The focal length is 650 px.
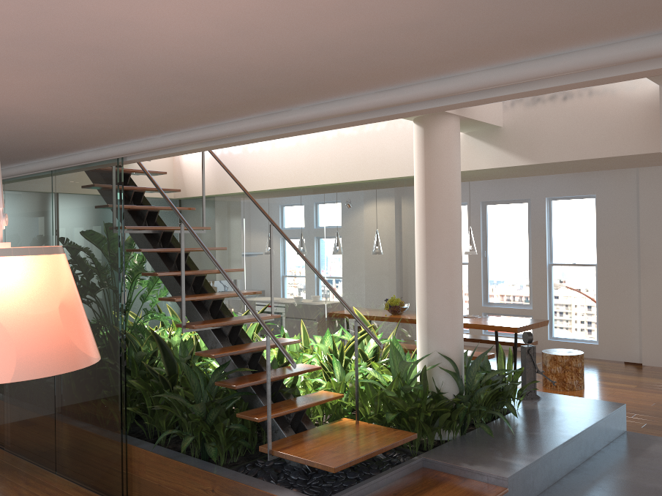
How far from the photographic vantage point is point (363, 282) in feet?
20.0

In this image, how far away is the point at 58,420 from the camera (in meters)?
4.87

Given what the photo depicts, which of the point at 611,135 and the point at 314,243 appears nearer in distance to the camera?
the point at 611,135

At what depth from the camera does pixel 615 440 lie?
4.97 meters

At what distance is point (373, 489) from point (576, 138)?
110 inches

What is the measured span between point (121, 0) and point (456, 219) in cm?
315

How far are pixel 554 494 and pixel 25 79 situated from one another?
3.62 meters

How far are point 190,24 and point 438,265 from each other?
2.90m

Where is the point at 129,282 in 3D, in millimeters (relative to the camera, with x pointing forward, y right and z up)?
(5950, -1836, -310)

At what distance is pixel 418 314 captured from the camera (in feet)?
14.9

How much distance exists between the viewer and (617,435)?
5.05m

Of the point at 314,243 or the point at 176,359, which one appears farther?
the point at 314,243

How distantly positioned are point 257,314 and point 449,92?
71.4 inches

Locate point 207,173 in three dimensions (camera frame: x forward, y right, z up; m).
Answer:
(7.38, -1.40, 0.84)

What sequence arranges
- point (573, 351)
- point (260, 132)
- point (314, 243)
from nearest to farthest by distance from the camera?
point (260, 132) → point (314, 243) → point (573, 351)

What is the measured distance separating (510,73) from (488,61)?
91 mm

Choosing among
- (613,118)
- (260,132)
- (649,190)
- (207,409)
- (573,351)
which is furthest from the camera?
(649,190)

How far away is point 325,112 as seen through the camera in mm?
2928

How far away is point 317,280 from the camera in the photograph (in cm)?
647

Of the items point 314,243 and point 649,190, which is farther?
point 649,190

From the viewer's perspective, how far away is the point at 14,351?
45.4 inches

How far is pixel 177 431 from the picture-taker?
4.09 m

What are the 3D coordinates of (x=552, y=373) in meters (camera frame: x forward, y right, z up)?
(7.35, 2.52, -1.42)
